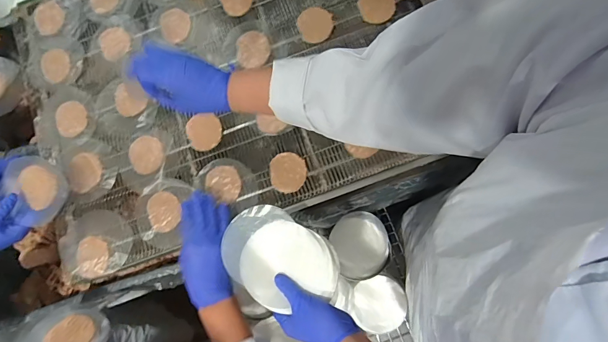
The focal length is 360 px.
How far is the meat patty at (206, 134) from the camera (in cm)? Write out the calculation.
Edges: (204, 113), (204, 151)
Real span ≈ 7.0 cm
Span in the image = 151 − 113 = 38 px
Distance = focal length × real span ÷ span in the image = 360 × 7.0 ÷ 38 = 66.3 cm
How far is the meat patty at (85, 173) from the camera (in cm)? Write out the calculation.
Edges: (84, 152), (84, 193)
Real span ≈ 7.8 cm
Span in the image = 193 − 152 = 41 px
Distance = focal length × real span ÷ span in the image = 360 × 7.8 ÷ 41 = 68.5 cm
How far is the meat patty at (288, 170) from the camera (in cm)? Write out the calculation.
Edges: (288, 151), (288, 193)
Real span ≈ 7.4 cm
Span in the image = 193 − 151 = 42 px
Distance = focal length × real span ÷ span in the image = 360 × 7.4 ÷ 42 = 63.4 cm
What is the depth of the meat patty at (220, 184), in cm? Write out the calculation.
Edges: (227, 165), (227, 203)
Real span ≈ 6.7 cm
Span in the image = 203 − 165 = 38 px
Distance = focal length × real span ÷ span in the image = 360 × 6.7 ÷ 38 = 63.5 cm
